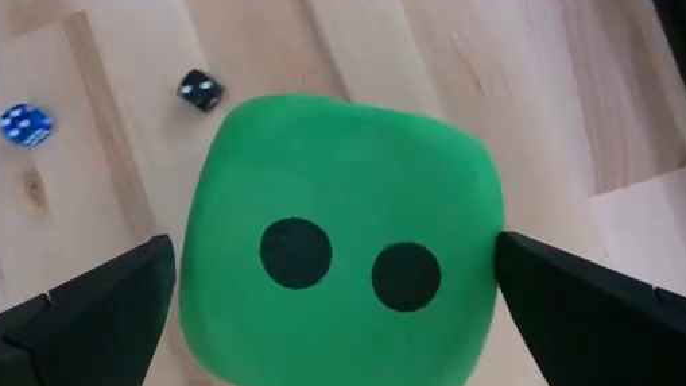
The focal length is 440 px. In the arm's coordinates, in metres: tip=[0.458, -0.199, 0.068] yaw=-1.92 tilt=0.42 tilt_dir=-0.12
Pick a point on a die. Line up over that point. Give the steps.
Die: at (340, 269)
Going straight down, the gripper lands at: (348, 261)
Gap right in the picture ~ -0.002 m
Gap up in the picture ~ -0.001 m
Picture right, in the arm's axes = (cos(yaw), sin(yaw)) = (cos(-1.92), sin(-1.92)) = (-0.342, -0.940)
Picture up, in the arm's axes = (-sin(yaw), cos(yaw)) = (0.940, -0.342)
Move = gap right * picture right + gap up * picture up = -0.002 * (-0.342, -0.940) + (-0.001) * (0.940, -0.342) = (0.000, 0.002) m
Target = tip + move = (0.458, -0.199) + (0.000, 0.002) = (0.458, -0.197) m
Length of the move = sqrt(0.000**2 + 0.002**2) = 0.002 m
Lined up already (within 0.02 m)? 0.002 < 0.02, so yes
